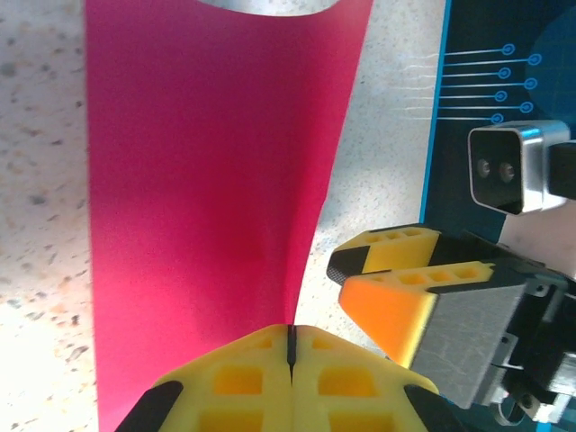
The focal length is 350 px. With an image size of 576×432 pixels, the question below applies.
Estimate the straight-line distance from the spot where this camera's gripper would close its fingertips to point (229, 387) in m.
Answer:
0.02

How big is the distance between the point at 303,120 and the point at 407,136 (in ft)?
0.95

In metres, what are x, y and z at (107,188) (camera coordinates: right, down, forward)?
(-0.061, -0.009, 0.118)

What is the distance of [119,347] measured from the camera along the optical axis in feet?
0.43

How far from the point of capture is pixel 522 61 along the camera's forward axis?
54.9 cm

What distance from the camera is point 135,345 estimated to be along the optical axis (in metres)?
0.14

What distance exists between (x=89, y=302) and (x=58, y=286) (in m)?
0.01

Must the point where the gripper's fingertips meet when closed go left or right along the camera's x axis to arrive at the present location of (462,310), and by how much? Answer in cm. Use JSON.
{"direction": "right", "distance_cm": 6.7}

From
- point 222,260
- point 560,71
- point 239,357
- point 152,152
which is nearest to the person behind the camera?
point 239,357

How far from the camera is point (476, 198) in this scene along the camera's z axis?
0.637 feet

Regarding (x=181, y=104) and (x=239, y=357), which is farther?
(x=181, y=104)

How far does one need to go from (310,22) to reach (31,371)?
0.21 meters

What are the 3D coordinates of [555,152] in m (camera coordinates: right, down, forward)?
(0.116, -0.027, 0.150)

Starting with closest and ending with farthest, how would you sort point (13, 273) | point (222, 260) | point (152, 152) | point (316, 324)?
point (13, 273)
point (152, 152)
point (222, 260)
point (316, 324)

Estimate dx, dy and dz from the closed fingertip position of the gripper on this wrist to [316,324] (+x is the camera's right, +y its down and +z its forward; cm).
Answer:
(2.2, 5.5, 19.4)

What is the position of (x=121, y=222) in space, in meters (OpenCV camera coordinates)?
(-0.059, 0.003, 0.124)

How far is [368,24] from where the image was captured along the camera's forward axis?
29.0cm

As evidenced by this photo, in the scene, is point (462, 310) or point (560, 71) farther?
point (560, 71)

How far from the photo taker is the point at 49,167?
103mm

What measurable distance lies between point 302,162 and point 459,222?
493mm

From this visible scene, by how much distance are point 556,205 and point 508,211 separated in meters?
0.02

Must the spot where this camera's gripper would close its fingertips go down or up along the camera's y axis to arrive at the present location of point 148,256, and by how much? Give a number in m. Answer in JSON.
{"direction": "up", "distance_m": 0.019}

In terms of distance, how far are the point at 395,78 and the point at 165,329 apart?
343 mm

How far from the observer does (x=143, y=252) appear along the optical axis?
132 millimetres

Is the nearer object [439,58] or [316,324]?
[316,324]

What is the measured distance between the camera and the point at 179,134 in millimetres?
135

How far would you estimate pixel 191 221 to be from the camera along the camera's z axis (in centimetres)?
14.6
